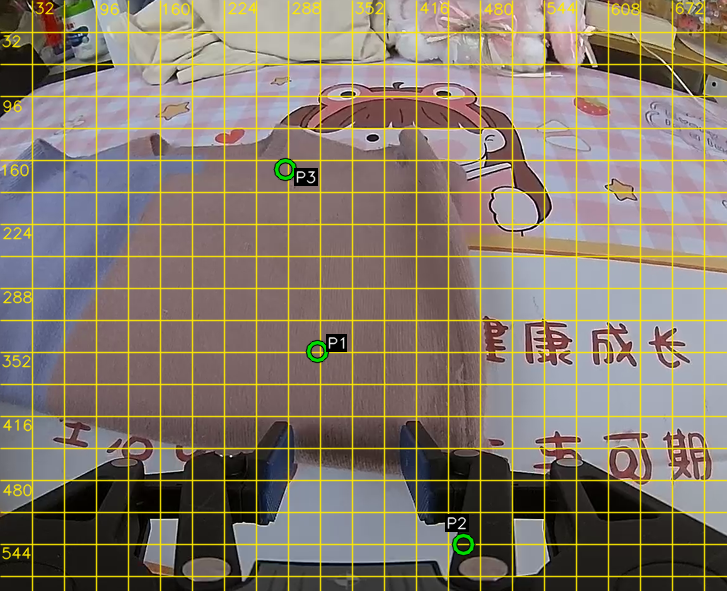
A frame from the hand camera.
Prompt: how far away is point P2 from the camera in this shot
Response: 0.062 m.

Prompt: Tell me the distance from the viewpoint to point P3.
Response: 0.290 m.

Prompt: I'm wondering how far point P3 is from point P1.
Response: 0.141 m.

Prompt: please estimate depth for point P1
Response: 0.198 m.

